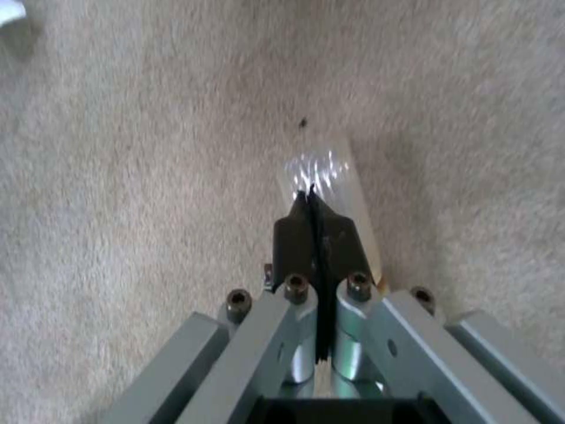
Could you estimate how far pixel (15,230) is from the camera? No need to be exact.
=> 34 cm.
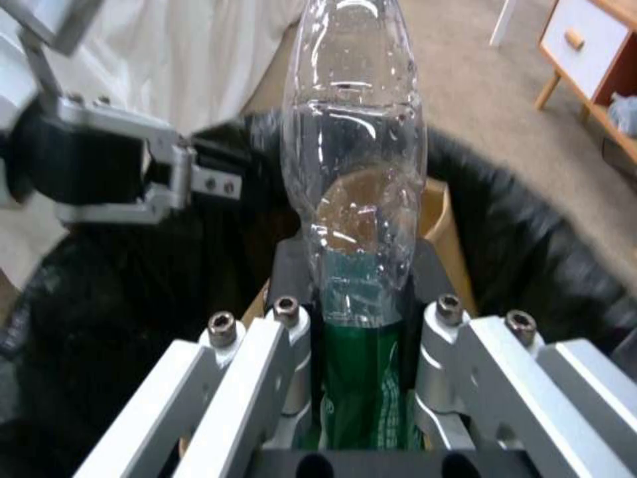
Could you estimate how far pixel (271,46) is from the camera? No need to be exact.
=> 139 cm.
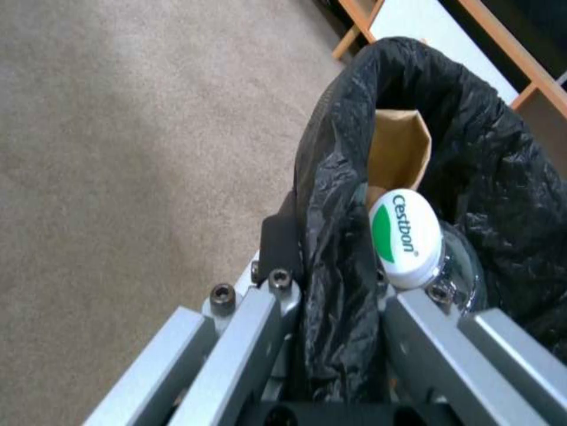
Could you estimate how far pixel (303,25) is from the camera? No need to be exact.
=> 118 cm.
